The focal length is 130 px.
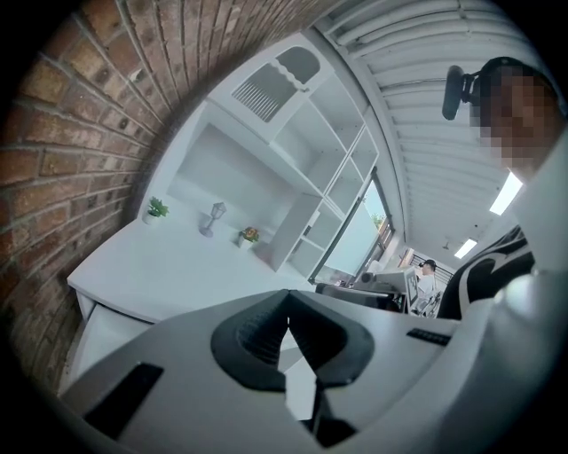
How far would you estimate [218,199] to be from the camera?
72.8 centimetres

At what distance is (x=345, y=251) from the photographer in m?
2.29

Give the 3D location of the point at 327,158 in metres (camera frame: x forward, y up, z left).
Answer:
(0.806, 0.453, -0.278)

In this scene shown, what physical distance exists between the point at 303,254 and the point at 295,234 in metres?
0.28

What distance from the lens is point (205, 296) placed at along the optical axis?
30.3 centimetres

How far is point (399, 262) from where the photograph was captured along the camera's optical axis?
3225 millimetres

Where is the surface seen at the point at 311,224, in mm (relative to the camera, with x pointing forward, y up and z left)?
(1110, 17, -220)

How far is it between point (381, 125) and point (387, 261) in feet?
12.25

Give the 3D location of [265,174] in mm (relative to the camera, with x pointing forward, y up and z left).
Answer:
(819, 337, 128)

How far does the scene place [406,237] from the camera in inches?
134.21

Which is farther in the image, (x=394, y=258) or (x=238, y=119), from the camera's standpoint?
(x=394, y=258)

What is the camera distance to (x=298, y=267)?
38.17 inches

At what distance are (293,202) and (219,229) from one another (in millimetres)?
558

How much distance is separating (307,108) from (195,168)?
0.66 m

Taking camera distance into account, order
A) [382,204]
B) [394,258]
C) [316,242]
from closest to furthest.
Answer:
[316,242] < [382,204] < [394,258]

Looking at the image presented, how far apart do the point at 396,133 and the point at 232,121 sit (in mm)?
2158

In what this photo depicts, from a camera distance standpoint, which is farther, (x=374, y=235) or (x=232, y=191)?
(x=374, y=235)

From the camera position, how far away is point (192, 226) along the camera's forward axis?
616 millimetres

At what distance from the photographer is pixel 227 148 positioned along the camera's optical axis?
25.45 inches

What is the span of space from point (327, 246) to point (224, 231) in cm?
66.7

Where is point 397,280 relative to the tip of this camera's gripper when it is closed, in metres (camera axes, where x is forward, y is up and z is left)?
(0.053, -0.030, -0.163)

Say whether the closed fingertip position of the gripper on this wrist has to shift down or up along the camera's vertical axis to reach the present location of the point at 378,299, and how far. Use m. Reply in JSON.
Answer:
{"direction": "down", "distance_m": 0.042}

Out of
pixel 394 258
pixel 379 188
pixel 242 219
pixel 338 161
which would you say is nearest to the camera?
pixel 338 161

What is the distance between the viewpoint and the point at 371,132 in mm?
1375

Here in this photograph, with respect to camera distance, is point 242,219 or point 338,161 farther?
point 242,219

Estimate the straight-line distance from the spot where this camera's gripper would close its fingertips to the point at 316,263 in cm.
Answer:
83.0

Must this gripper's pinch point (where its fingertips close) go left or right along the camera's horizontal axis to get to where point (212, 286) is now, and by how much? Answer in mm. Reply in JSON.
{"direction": "left", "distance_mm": 229}
